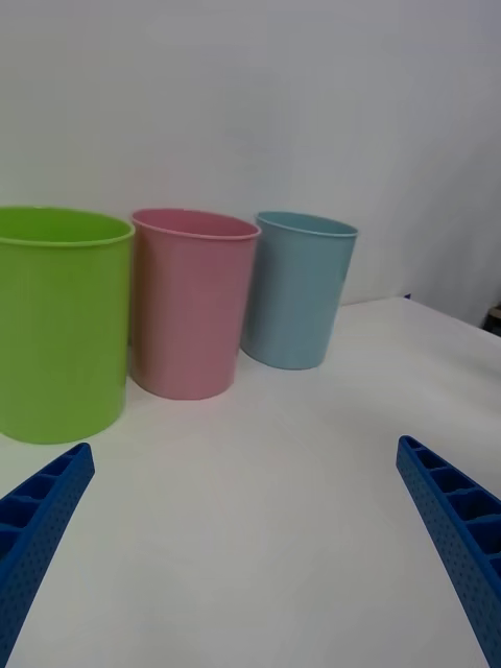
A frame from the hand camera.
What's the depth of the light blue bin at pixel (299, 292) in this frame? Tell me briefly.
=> Approximately 58.0 cm.
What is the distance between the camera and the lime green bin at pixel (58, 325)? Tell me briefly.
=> Around 37.4 cm.
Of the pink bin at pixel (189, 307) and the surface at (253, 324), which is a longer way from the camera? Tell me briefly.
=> Looks like the surface at (253, 324).
